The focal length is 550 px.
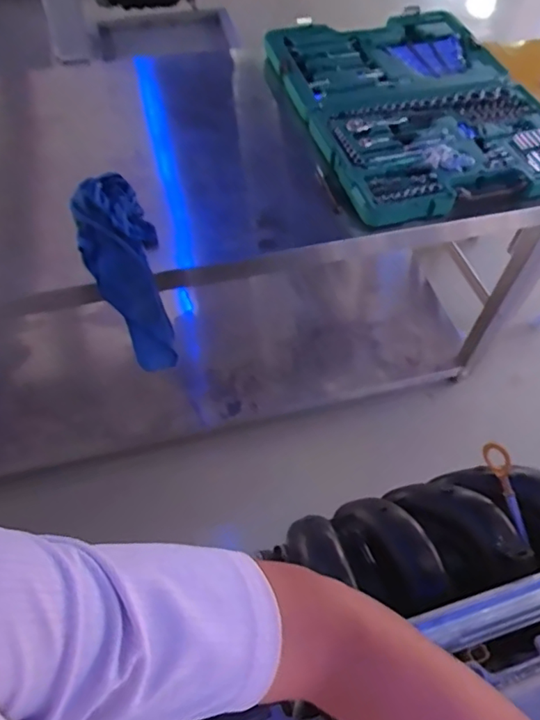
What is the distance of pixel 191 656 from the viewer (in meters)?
0.27

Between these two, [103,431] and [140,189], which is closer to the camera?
[140,189]

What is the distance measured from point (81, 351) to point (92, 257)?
73.3cm

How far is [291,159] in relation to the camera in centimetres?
127.9

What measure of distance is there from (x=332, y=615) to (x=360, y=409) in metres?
1.48

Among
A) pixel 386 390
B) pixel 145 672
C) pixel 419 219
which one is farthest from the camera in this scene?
pixel 386 390

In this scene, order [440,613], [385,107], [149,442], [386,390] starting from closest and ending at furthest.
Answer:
[440,613]
[385,107]
[149,442]
[386,390]

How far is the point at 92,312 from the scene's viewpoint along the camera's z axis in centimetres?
174.2

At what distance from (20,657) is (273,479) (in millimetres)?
1626

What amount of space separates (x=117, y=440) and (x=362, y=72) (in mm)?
1169

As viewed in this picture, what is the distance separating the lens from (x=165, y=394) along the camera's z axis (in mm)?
1626

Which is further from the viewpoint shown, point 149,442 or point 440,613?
point 149,442

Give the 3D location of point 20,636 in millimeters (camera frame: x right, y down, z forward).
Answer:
(-99, 109, 217)

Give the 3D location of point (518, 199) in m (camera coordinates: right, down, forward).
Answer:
(0.523, -0.338, 1.153)

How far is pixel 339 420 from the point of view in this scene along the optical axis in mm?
1772

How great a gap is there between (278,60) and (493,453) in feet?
3.81

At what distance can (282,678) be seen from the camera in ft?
1.00

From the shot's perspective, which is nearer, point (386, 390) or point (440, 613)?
point (440, 613)

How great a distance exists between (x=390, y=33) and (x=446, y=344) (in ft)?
2.96

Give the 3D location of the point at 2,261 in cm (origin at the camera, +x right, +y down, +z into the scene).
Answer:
(-51.2, -18.9, 104.8)

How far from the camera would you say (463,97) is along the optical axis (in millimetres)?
1286

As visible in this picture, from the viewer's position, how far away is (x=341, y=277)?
2.20m

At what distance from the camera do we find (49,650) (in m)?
0.23
